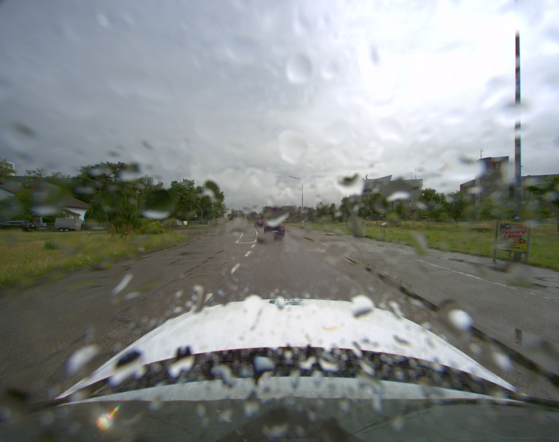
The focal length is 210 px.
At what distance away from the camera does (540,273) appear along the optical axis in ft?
16.3

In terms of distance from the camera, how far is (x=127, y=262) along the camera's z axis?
8.36 meters

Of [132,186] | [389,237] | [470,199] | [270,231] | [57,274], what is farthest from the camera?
[132,186]

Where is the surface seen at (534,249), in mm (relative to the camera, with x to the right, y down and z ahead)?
(10077, 1176, 8404)

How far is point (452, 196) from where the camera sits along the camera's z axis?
39097 mm

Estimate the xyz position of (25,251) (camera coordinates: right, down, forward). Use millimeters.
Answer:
(-10176, 1237, 8238)

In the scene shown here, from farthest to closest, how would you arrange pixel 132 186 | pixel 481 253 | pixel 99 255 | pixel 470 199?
pixel 132 186, pixel 470 199, pixel 99 255, pixel 481 253

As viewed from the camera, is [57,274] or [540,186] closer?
[57,274]

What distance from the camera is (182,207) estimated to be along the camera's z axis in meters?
40.1

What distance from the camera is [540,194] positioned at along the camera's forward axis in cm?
1690

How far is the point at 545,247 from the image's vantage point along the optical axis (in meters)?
9.12

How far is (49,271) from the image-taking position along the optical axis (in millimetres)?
6096

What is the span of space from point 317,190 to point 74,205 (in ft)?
180

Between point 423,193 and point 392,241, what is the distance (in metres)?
20.6

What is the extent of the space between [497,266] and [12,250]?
1681 centimetres

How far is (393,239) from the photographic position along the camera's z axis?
12.8m

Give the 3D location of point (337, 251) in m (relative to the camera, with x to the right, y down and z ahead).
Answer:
(2.48, 1.42, 9.61)

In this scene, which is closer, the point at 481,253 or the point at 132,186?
the point at 481,253

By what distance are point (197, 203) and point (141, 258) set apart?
38.4 m

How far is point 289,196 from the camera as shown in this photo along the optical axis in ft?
118

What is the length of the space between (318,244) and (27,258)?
11958mm

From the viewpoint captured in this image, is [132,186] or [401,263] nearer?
[401,263]

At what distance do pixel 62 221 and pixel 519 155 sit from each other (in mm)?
48339
